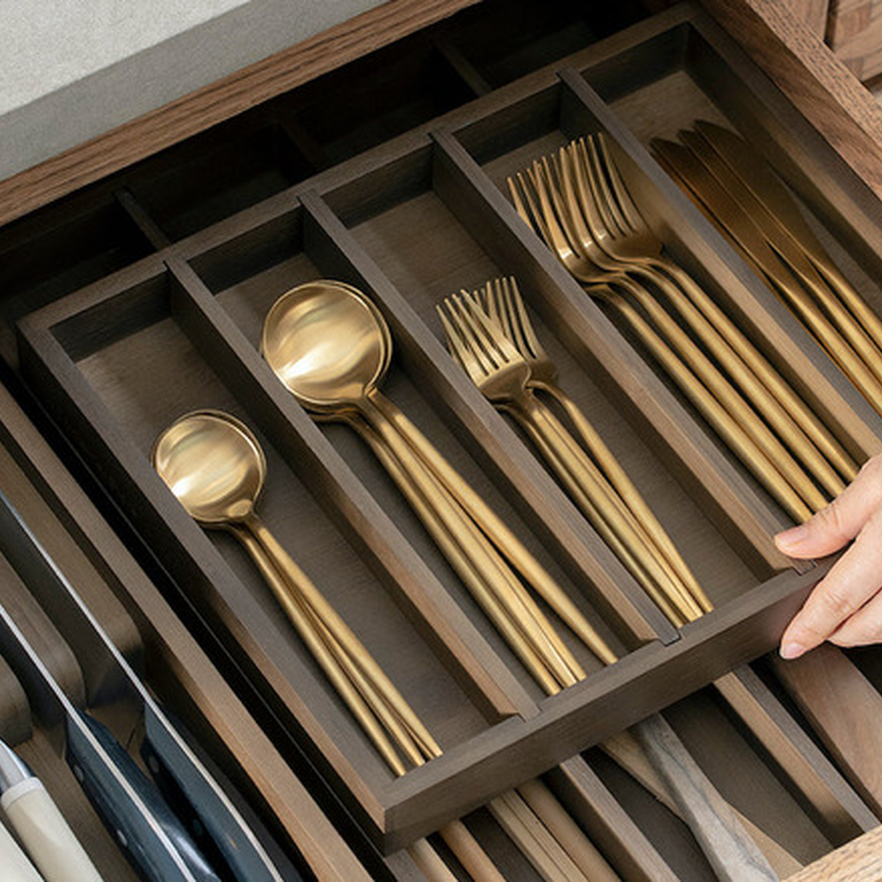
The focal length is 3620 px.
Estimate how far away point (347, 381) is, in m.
1.49
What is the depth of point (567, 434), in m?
1.49
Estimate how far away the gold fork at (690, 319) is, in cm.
151.5
